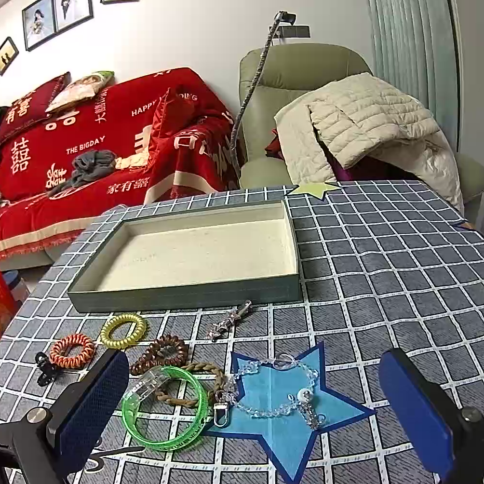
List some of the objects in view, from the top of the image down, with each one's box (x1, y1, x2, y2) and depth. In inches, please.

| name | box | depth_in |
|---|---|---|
| cream puffer jacket | [275, 73, 463, 213] | 28.3 |
| shallow rectangular box | [67, 201, 302, 312] | 16.5 |
| silver hair clip | [207, 300, 252, 342] | 12.0 |
| green plastic bracelet | [100, 313, 147, 350] | 12.0 |
| brown braided hair tie | [49, 334, 95, 369] | 10.8 |
| brown braided hair tie | [130, 335, 188, 376] | 11.1 |
| clear beaded bracelet | [215, 354, 325, 430] | 8.5 |
| brown braided hair tie | [155, 362, 225, 408] | 10.2 |
| green plastic bracelet | [121, 366, 211, 451] | 8.8 |

